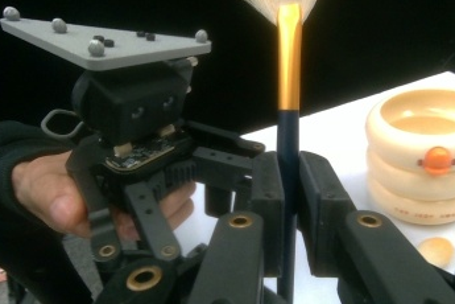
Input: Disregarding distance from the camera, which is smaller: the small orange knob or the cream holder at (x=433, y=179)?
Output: the small orange knob
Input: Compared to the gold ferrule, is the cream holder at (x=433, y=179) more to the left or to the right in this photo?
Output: right
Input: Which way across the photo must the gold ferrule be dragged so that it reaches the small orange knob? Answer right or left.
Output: right
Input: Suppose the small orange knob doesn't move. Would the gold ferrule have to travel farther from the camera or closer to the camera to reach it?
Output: farther
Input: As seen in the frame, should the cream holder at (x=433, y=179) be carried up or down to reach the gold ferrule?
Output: up
